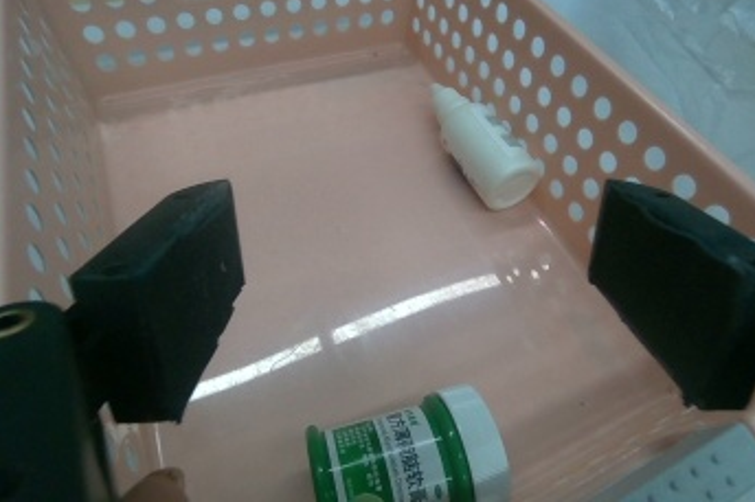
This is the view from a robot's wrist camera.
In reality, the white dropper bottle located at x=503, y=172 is 28 millimeters wide.
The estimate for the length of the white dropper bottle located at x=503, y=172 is 71 millimeters.
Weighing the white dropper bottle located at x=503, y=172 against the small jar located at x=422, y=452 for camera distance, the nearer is the small jar.
